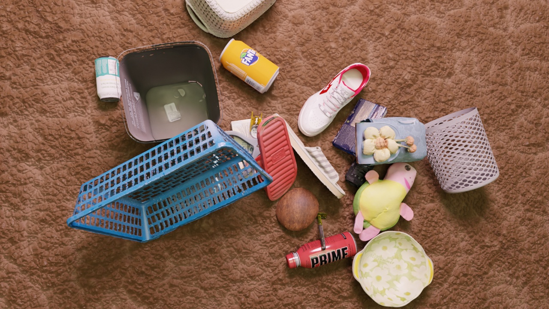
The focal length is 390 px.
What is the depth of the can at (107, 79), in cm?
95.4
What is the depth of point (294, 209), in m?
0.986
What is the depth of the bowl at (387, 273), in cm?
102.2
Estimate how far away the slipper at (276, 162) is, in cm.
94.8
